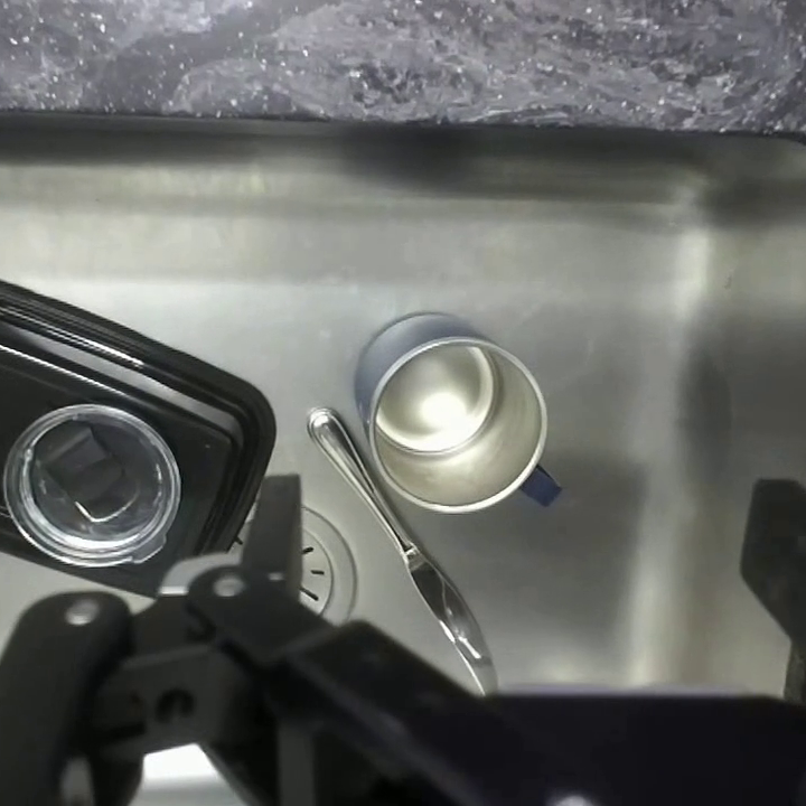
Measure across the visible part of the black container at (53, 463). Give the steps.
True size ≈ 13.8 cm
Opposite edges: (20, 556), (106, 319)
Size in the image = √((106 - 20)² + (556 - 319)²) = 252 px
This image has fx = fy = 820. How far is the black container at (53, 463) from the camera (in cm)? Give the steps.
Depth = focal length · true size / size in the image = 820 · 13.8 / 252 = 44.9 cm
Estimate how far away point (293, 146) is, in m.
0.457
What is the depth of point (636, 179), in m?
0.479
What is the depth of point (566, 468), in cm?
51.6
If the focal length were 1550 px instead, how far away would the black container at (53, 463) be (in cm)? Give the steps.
Depth = focal length · true size / size in the image = 1550 · 13.8 / 252 = 84.9 cm
